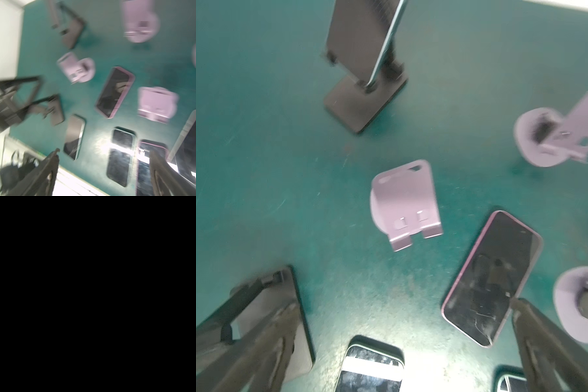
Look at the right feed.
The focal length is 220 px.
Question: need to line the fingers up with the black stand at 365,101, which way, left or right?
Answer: Left.

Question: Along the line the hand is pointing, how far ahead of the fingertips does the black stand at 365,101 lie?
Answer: 0.272 m.

